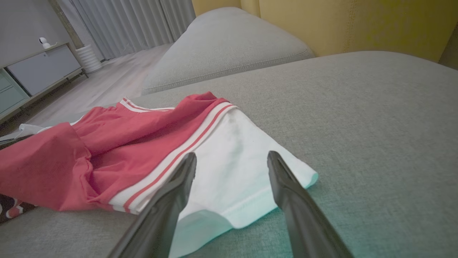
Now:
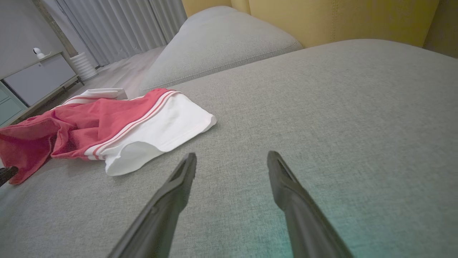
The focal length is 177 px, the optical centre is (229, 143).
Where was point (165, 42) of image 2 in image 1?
[172, 40]
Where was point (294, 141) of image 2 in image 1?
[312, 166]
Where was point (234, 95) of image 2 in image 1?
[244, 105]
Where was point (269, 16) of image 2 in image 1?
[280, 20]
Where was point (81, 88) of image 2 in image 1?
[85, 80]
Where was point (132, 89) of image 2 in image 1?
[135, 85]
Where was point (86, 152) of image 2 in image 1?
moved
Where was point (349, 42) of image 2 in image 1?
[366, 53]
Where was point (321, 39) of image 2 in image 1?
[334, 47]
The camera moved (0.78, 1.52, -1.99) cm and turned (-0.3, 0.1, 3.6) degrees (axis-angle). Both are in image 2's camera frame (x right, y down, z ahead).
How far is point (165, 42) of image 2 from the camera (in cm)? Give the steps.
Match in image 1: (172, 40)
Lens distortion: small
Corrected for the turn = (172, 40) rotated by (0.3, -0.1, -3.6) degrees = (165, 43)
Disparity in y = 43 - 42 = 1 px, too small to triangulate
Estimated depth ≈ 317.0 cm
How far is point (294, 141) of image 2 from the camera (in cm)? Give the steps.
Match in image 1: (312, 166)
Lens distortion: small
Corrected for the turn = (312, 166) rotated by (0.3, -0.1, -3.6) degrees = (313, 160)
Disparity in x = 313 - 294 = 19 px
Pixels from centre = 313 - 229 = 84 px
Depth = (focal length · move right - pixels from centre · move ahead) / disparity = (177 · 0.78 - 84 · (-1.99)) / 19 = (138.06 - (-167.16)) / 19 = 305.22 / 19 = 16.1 cm
